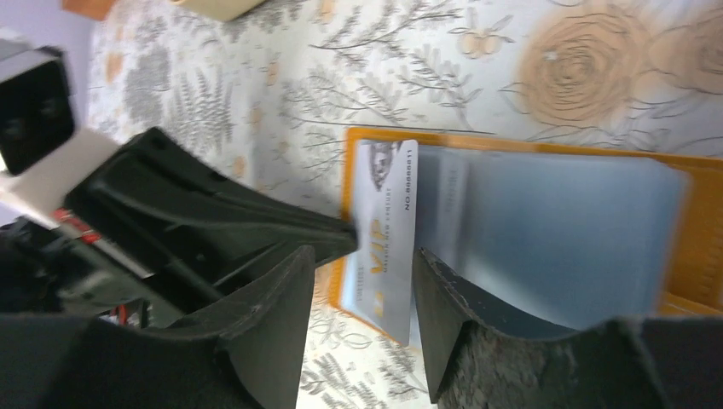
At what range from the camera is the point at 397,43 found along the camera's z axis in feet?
0.620

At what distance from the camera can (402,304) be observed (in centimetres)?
16.8

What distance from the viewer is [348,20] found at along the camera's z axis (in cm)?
21.2

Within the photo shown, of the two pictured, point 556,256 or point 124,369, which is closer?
point 124,369

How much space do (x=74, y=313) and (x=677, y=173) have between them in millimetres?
304

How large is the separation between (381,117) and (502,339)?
15.9cm

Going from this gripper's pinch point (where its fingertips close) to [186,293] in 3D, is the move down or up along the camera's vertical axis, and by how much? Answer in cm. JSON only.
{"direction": "down", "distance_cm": 2.7}

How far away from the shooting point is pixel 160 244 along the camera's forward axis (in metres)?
0.178

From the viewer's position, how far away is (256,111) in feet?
0.899

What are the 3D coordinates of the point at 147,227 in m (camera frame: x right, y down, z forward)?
(-0.105, 0.009, 0.176)

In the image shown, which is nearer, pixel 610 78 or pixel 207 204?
pixel 610 78

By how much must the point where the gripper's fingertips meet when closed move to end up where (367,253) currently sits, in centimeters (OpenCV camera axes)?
(0.2, 0.4, 3.7)

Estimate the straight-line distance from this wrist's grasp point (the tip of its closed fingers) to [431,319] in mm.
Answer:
49

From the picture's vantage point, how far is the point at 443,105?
0.564 feet

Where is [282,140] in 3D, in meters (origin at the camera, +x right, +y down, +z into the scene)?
(-0.057, -0.047, 0.253)

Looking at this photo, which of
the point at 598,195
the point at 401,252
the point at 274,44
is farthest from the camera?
the point at 274,44

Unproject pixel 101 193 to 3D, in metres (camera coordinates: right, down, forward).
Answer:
(-0.118, -0.007, 0.163)

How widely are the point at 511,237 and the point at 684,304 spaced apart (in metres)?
0.055

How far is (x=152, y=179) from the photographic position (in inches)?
6.90

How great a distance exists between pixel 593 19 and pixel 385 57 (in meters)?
0.096

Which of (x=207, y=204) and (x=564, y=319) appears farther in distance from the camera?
(x=207, y=204)

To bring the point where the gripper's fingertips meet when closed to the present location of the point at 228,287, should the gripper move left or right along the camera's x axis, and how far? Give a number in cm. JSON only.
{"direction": "left", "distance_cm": 7.1}

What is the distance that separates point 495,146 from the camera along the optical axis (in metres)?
0.155

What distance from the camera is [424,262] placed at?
122 mm

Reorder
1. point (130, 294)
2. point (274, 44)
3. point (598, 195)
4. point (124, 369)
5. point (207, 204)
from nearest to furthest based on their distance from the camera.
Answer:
1. point (124, 369)
2. point (598, 195)
3. point (207, 204)
4. point (130, 294)
5. point (274, 44)

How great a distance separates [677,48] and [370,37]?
13.5 centimetres

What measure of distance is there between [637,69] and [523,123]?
40 millimetres
